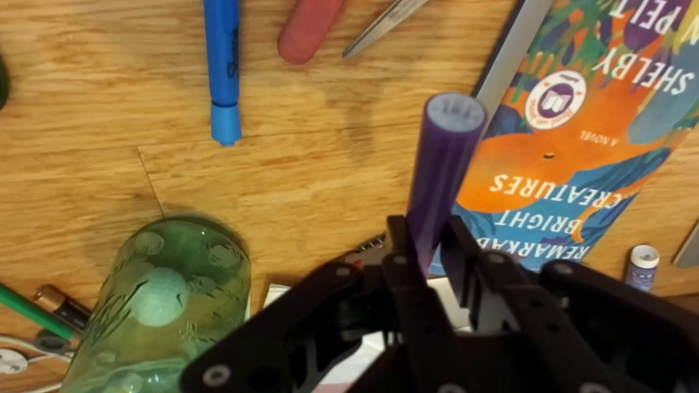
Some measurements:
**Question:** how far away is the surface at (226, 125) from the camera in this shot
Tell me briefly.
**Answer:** Looks like 23.6 cm.

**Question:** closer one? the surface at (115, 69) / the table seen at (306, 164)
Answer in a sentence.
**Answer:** I'd say the surface at (115, 69).

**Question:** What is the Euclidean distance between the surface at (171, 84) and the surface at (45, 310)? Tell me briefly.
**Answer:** Looks like 23.8 cm.

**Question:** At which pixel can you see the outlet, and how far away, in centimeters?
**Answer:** I don't see an outlet.

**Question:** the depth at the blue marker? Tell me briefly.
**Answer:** Maybe 21.3 cm.

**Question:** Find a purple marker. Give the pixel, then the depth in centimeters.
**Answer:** (446, 158), 12.1 cm

